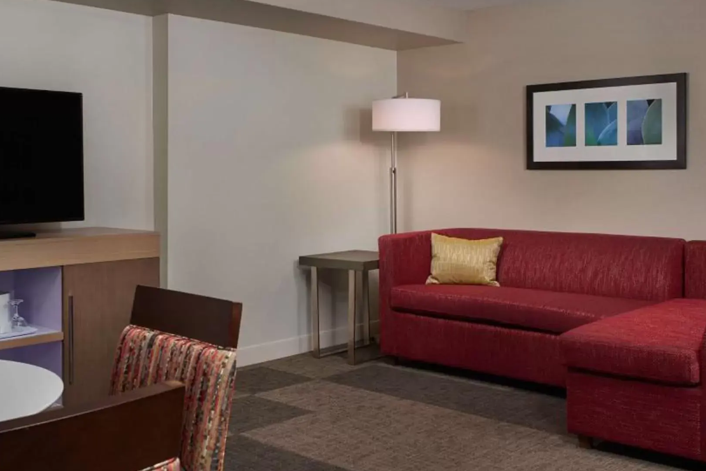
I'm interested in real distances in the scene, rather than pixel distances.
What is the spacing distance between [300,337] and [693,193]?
2.55 metres

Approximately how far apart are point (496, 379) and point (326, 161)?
1864mm

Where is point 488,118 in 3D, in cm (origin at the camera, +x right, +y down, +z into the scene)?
(90, -77, 569)

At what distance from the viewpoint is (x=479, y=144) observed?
18.9 feet

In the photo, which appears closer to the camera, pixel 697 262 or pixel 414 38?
pixel 697 262

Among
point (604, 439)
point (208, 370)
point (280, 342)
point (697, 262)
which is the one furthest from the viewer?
point (280, 342)

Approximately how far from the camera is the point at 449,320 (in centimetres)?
487

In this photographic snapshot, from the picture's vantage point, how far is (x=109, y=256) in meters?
4.09

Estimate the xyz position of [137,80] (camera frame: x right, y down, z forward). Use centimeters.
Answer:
(-120, -86, 483)

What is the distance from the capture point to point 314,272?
18.0ft

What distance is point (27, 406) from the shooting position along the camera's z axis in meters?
1.71

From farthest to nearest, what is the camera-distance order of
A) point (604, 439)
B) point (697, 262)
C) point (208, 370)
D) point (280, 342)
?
point (280, 342)
point (697, 262)
point (604, 439)
point (208, 370)

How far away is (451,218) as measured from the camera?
5.96 metres

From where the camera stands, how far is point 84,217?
444 cm

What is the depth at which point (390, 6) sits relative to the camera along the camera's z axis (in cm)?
523

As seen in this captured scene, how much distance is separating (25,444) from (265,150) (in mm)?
4344

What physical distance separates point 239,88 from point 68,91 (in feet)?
3.34

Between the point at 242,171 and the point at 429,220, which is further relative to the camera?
the point at 429,220

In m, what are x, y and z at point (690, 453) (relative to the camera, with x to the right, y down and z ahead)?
(1.31, 0.84, 3.28)

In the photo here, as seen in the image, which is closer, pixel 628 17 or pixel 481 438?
pixel 481 438

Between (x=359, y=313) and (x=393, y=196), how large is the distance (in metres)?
0.84

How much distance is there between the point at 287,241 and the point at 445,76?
5.26ft

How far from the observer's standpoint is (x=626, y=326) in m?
3.64
